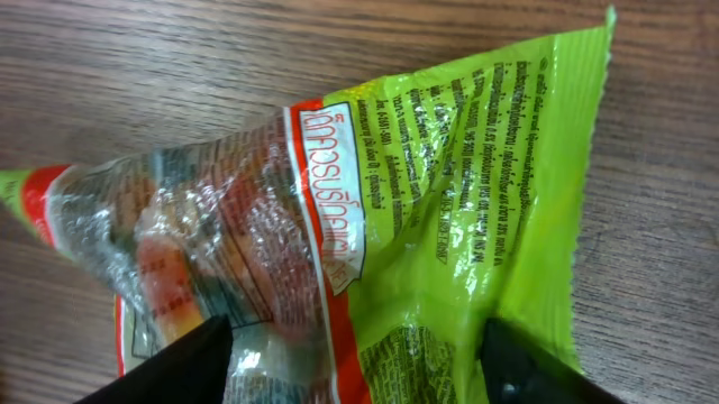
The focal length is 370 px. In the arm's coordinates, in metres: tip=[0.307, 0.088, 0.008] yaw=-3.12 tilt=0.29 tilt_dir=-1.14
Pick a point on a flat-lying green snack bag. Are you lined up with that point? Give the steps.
Flat-lying green snack bag: pixel (472, 202)
Where the gripper would land: (356, 329)
Gap right in the image ≈ 0.029 m
Gap up in the image ≈ 0.034 m
Image right, in the arm's axes = (cos(yaw), sin(yaw)) = (cos(-3.12), sin(-3.12)) = (-1.000, -0.022)
Image up, in the arm's axes = (-sin(yaw), cos(yaw)) = (0.022, -1.000)
Move = gap right * image right + gap up * image up = 0.029 * (-1.000, -0.022) + 0.034 * (0.022, -1.000) = (-0.028, -0.035) m
Goal = tip + move = (0.307, 0.088) + (-0.028, -0.035) = (0.279, 0.053) m
Distance to move = sqrt((-0.028)^2 + (-0.035)^2) = 0.045 m
Lined up (within 0.02 m)? 0.045 >= 0.02, so no
